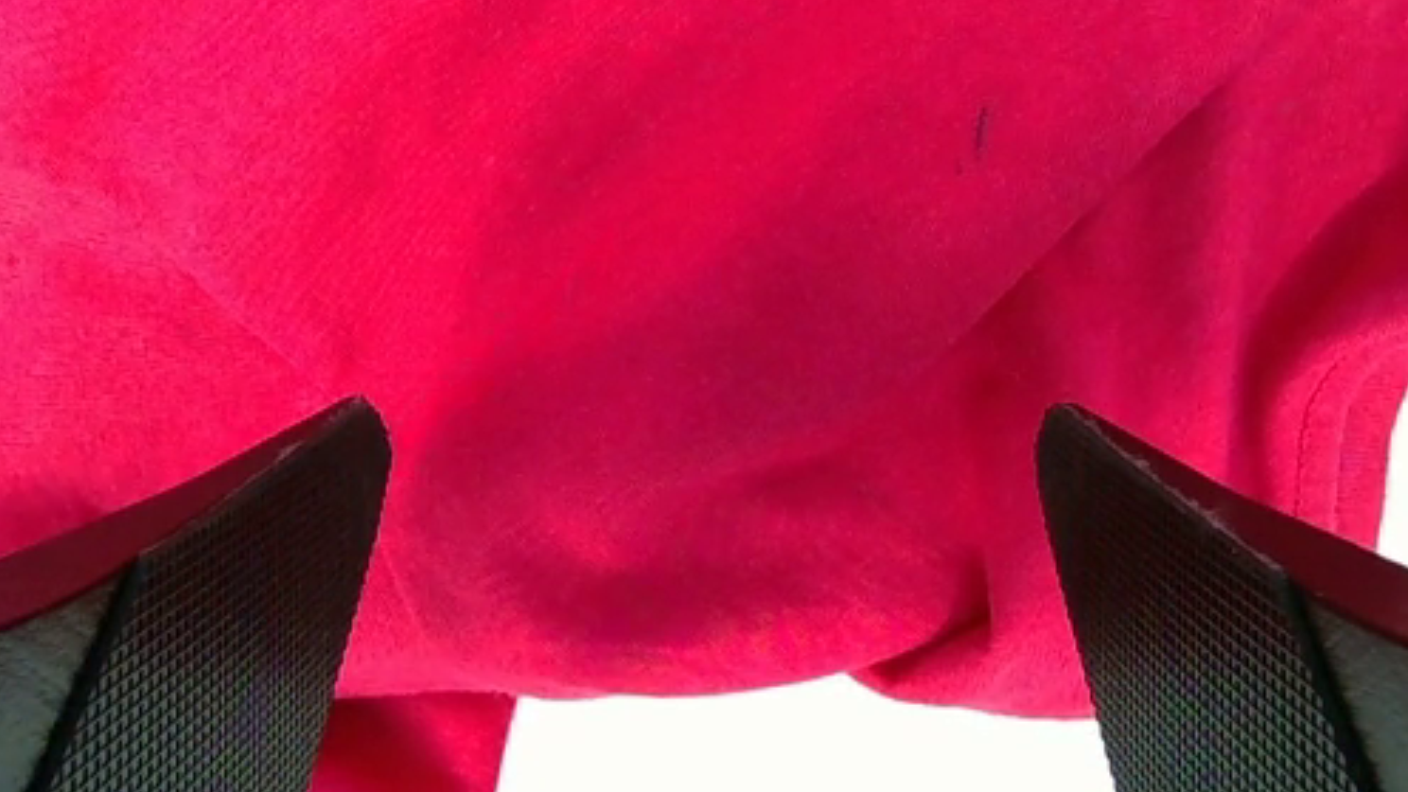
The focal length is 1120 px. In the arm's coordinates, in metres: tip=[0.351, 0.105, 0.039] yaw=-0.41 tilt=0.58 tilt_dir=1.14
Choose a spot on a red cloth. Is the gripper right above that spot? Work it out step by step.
Red cloth: pixel (716, 61)
Spot straight below the gripper: (704, 375)
Offset right in the picture ≈ 0.002 m
Offset up in the picture ≈ 0.046 m
Picture right, in the arm's axes = (cos(yaw), sin(yaw)) = (cos(-0.41), sin(-0.41)) = (0.917, -0.399)
Picture up, in the arm's axes = (-sin(yaw), cos(yaw)) = (0.399, 0.917)
Move = offset right × picture right + offset up × picture up = 0.002 × (0.917, -0.399) + 0.046 × (0.399, 0.917) = (0.020, 0.041) m
New position = tip + move = (0.351, 0.105) + (0.020, 0.041) = (0.371, 0.146) m
Length of the move = √(0.020² + 0.041²) = 0.046 m
Lined up (within 0.02 m)? 0.046 ≥ 0.02, so no
